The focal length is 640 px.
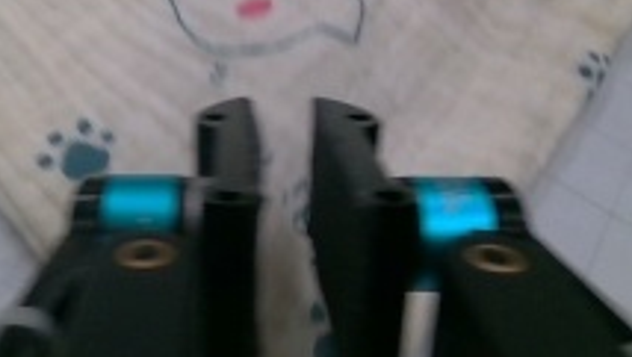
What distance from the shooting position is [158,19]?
0.501 ft

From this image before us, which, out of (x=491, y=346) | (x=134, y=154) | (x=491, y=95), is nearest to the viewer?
(x=491, y=346)

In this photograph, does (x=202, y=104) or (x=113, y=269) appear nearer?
(x=113, y=269)

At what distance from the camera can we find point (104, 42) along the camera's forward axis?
14.6 cm

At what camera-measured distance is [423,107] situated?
15.7 centimetres

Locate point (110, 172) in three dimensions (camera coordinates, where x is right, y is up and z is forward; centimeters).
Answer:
(-4.3, 0.1, 13.0)

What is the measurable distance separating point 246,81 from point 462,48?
5.8cm

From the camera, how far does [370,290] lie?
0.078m

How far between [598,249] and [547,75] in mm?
47

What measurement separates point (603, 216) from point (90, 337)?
5.03 inches

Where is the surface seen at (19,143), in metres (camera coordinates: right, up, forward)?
(-0.063, 0.007, 0.129)

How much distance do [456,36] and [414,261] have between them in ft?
0.348

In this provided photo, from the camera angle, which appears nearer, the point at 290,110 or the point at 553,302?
the point at 553,302

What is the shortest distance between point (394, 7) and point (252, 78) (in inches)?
1.85

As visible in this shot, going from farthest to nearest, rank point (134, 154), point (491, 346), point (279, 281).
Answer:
point (134, 154), point (279, 281), point (491, 346)

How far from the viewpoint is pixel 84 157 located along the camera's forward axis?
13.1cm

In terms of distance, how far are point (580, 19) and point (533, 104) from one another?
3.8cm

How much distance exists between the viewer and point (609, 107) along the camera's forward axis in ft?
0.559

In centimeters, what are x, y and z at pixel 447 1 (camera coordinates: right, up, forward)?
(3.5, 4.8, 17.7)

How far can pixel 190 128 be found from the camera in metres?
0.140

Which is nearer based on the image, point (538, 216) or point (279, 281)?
point (279, 281)

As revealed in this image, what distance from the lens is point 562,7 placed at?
186 millimetres

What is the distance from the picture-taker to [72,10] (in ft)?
0.487
